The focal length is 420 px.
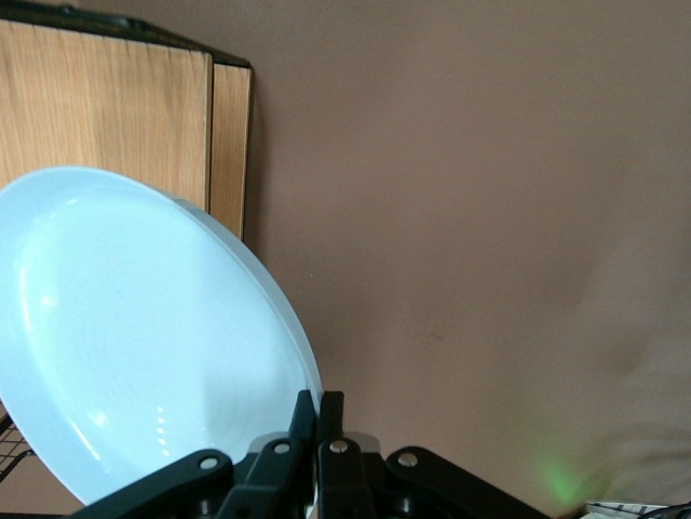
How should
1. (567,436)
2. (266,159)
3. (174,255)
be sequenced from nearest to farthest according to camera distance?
(174,255)
(266,159)
(567,436)

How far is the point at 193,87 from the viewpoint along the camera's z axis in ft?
0.849

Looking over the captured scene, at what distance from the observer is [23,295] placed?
0.180 m

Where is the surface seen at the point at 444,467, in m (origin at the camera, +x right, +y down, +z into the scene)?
(0.024, 0.052, 0.106)

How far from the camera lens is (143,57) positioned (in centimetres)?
25.2

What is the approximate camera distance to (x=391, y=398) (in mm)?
574

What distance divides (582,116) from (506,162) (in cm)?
8.8

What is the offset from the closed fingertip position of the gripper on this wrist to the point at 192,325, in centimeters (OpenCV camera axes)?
(-5.2, -3.4, 0.5)

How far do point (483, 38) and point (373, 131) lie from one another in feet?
0.448

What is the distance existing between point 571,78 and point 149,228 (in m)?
0.435

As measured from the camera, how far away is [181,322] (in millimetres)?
170

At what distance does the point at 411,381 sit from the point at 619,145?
0.372 m

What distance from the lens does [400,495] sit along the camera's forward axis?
0.106 meters

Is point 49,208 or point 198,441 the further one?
point 198,441

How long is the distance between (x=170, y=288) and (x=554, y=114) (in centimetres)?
42.3

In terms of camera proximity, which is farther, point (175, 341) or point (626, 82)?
point (626, 82)

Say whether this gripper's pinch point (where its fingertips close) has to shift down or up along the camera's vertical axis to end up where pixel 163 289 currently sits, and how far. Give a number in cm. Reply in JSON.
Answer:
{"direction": "up", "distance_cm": 4.9}

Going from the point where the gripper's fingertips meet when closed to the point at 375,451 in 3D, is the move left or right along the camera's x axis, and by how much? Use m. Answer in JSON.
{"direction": "right", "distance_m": 0.019}

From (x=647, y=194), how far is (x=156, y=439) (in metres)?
0.533

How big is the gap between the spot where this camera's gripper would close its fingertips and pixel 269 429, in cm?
2.7

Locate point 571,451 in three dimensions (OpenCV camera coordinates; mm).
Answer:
(339, 288, 628)

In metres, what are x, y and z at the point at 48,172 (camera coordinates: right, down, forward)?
(-0.103, -0.030, 0.142)

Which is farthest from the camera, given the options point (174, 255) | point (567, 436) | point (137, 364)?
point (567, 436)

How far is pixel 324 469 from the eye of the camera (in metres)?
0.105

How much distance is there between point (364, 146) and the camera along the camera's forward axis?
439 mm

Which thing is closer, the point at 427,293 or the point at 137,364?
the point at 137,364

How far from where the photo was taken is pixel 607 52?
0.409 m
